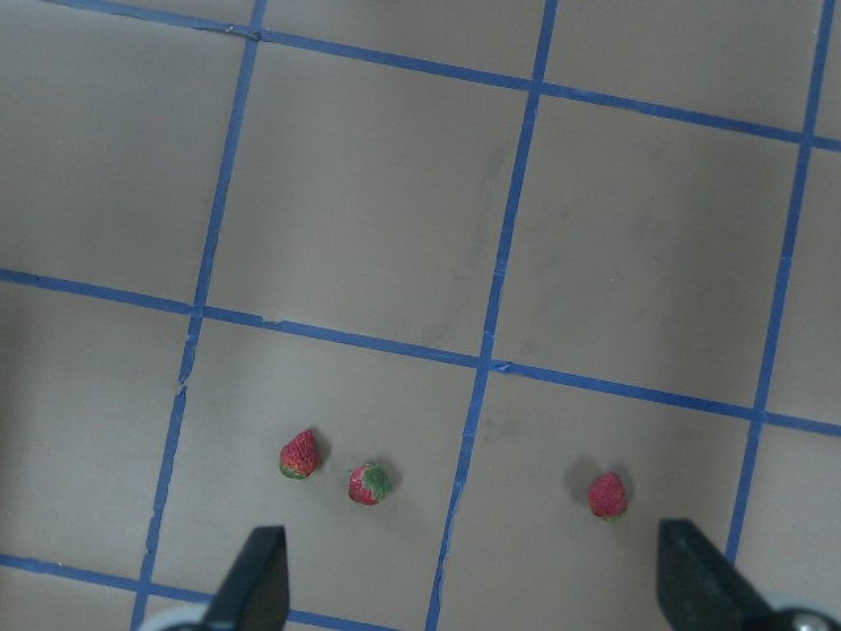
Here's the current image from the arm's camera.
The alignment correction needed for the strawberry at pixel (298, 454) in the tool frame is 12 cm to the left and 9 cm down.
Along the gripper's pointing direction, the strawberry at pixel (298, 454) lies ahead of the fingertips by 33 cm.
